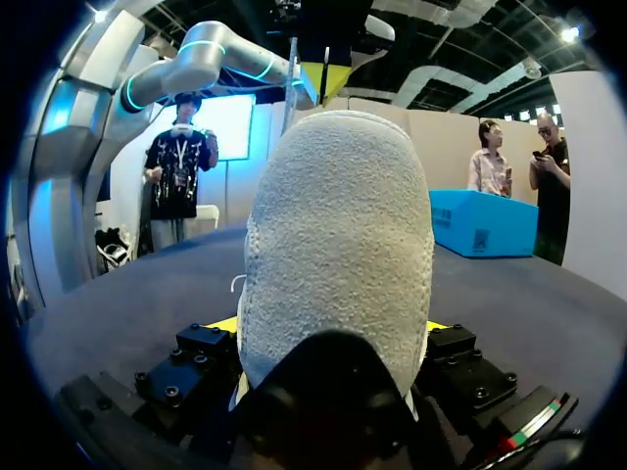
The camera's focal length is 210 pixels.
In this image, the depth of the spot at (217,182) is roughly 5 feet.
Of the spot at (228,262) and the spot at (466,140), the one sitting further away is the spot at (466,140).
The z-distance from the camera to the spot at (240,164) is 5 feet.
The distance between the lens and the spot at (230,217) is 6 feet.
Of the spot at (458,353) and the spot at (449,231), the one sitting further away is the spot at (449,231).
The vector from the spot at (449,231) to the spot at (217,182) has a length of 6 feet.
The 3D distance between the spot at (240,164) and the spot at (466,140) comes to 7 feet.
